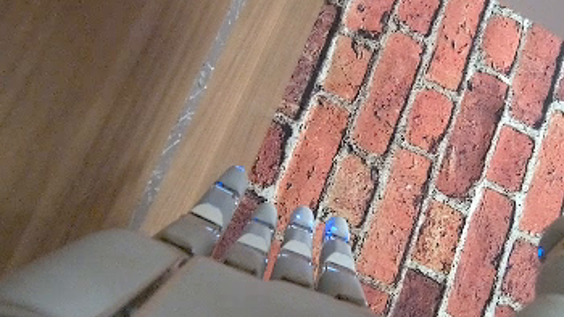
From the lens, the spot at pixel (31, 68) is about 13.3 cm away.
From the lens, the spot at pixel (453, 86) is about 51.8 cm away.
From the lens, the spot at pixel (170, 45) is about 20.5 cm away.
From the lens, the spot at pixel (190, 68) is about 23.5 cm away.
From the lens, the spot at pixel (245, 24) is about 29.3 cm away.
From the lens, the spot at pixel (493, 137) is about 50.0 cm away.
